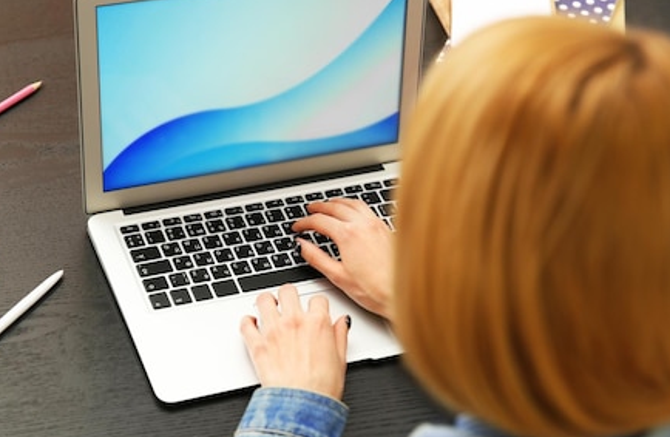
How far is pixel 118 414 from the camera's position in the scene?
101 centimetres

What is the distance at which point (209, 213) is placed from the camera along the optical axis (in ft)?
3.98

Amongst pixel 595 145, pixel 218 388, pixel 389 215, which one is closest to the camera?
pixel 595 145

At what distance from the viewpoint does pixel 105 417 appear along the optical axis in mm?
1011

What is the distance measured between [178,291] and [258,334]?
0.10m

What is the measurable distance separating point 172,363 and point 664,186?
52 centimetres

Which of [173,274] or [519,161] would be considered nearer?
[519,161]

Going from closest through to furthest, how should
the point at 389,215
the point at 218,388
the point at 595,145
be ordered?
the point at 595,145 → the point at 218,388 → the point at 389,215

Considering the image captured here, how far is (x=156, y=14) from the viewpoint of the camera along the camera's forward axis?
1.13m

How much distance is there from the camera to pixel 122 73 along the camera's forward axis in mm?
1145

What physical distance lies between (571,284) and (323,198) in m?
0.60

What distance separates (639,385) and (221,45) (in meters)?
0.60

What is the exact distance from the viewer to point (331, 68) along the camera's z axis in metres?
1.22

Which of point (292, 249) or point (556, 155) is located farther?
point (292, 249)

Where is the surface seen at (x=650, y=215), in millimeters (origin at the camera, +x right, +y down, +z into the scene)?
(165, -2, 659)

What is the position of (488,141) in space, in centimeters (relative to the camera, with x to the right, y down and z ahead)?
(8, -4, 67)

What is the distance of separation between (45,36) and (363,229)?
50 cm

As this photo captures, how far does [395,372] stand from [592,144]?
48 cm

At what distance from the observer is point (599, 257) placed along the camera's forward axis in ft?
2.18

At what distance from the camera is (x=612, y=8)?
1.50 metres

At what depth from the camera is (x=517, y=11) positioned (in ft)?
4.82

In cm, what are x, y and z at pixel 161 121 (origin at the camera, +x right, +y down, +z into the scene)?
(-16, -9, 118)
